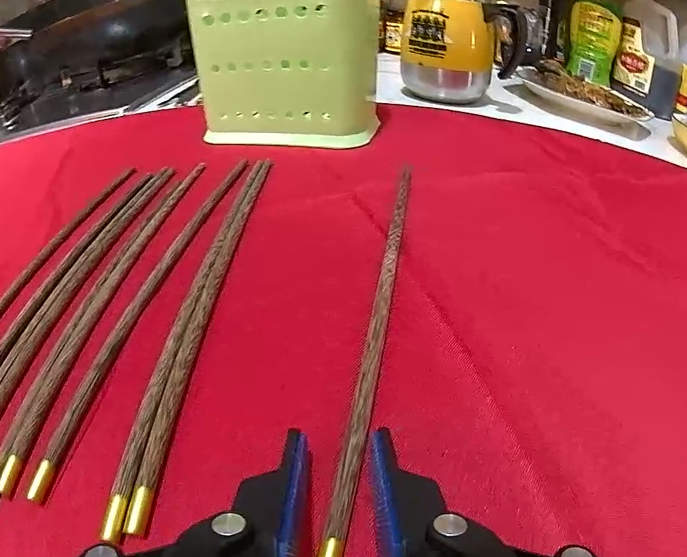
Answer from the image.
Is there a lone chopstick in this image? Yes
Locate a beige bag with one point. Not found
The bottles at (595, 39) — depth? Roughly 0.568m
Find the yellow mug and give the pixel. (445, 46)
